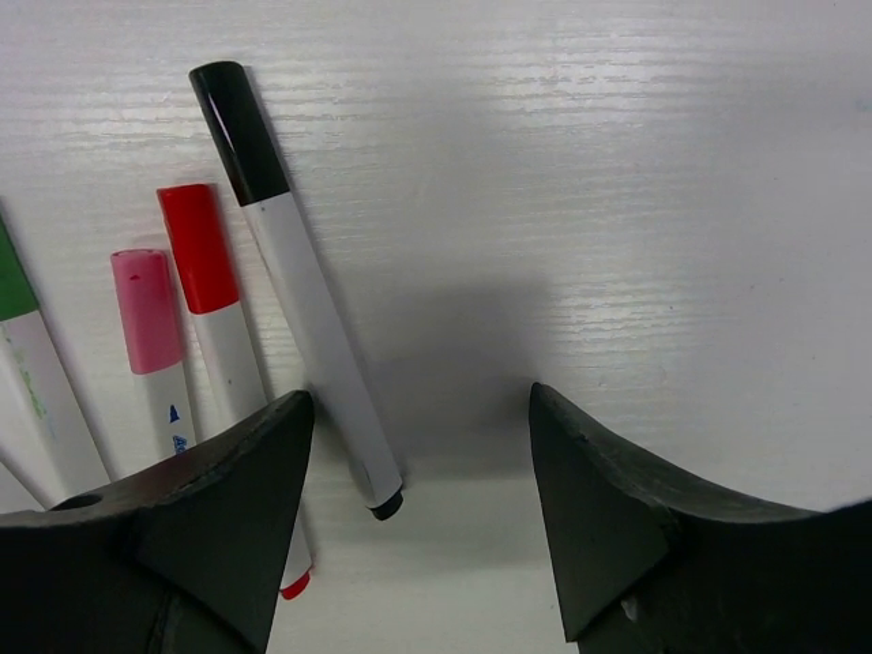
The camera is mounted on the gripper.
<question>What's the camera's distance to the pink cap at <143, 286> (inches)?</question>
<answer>5.3 in</answer>
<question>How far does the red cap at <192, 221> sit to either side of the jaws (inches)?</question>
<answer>2.1 in left</answer>
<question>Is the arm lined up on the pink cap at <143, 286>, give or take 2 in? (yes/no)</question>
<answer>no</answer>
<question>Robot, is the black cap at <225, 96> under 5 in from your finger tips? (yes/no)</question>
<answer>yes</answer>
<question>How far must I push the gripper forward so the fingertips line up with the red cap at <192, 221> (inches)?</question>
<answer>0.9 in</answer>
